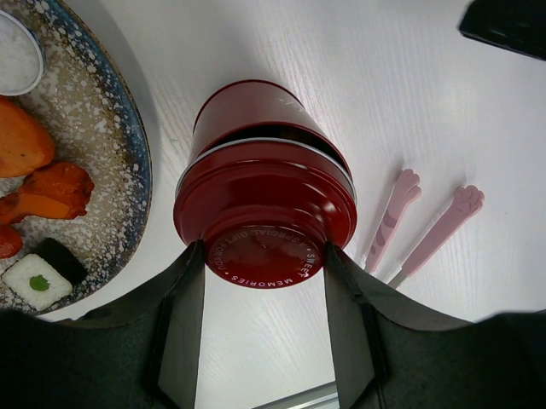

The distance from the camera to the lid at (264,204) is 129 millimetres.
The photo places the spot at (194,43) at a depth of 205 millimetres.
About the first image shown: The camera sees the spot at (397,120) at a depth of 247 millimetres.
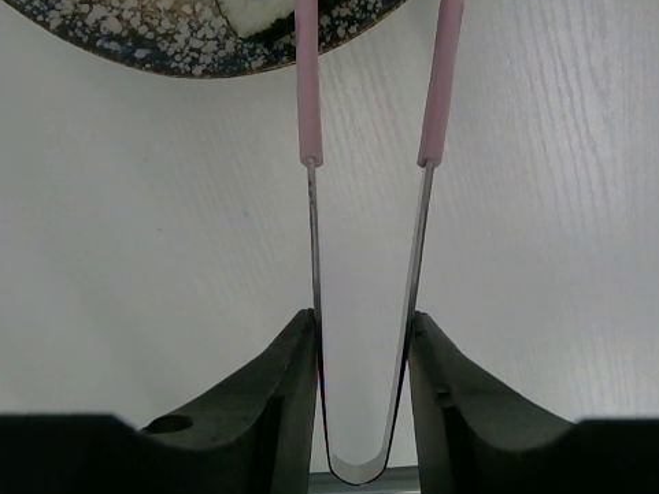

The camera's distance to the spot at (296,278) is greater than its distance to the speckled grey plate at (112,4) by 62 millimetres.
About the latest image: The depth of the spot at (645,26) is 204 millimetres.
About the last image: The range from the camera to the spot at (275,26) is 221 millimetres.
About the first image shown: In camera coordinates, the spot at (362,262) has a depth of 315 millimetres.
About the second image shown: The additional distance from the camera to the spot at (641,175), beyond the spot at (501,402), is 147 millimetres.
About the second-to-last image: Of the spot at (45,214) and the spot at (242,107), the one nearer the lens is the spot at (242,107).
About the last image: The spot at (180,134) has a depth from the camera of 271 millimetres.
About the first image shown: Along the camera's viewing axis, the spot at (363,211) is 286 millimetres out.
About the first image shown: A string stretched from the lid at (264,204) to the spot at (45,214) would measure 168 millimetres.
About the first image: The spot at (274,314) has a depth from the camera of 337 millimetres.
